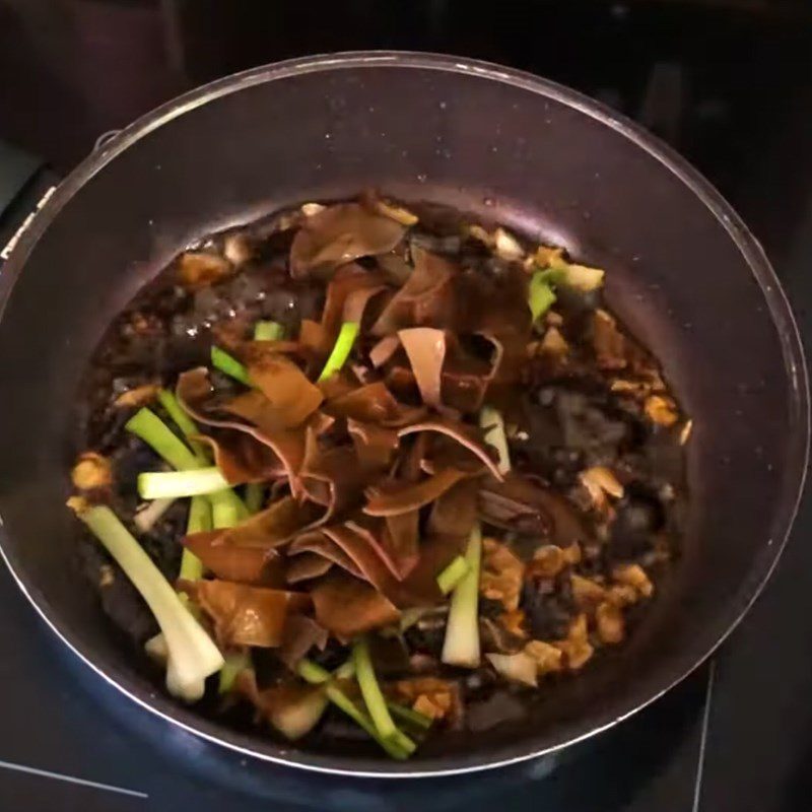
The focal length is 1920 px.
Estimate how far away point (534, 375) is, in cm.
60.7
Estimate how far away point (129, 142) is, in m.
0.598
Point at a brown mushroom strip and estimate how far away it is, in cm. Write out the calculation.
Pixel: (251, 412)
Endpoints: (178, 379), (302, 457)
Size in the image = sqrt((302 - 178)**2 + (457 - 379)**2) = 146 px
Physical size ~ 4.4 cm
Depth = focal length * physical size / size in the image = 1920 * 4.4 / 146 = 57.9 cm
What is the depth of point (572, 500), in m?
0.581
